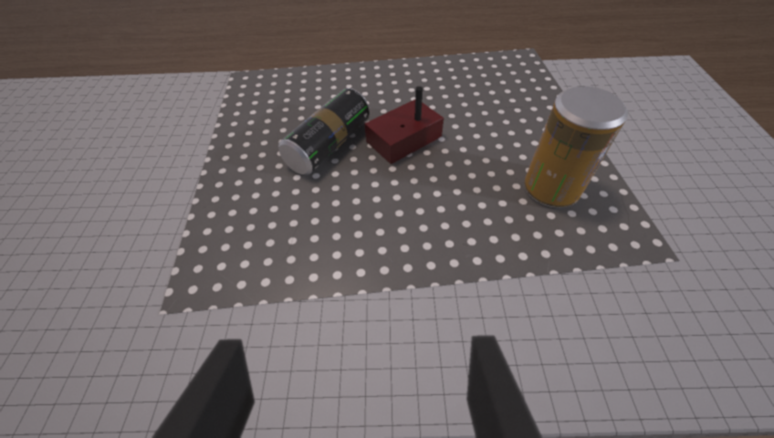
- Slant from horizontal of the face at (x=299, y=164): 90 deg
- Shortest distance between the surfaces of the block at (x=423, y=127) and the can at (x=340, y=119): 0.5 inches
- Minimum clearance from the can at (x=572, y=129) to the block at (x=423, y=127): 5.0 inches
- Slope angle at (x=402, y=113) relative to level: 0 deg
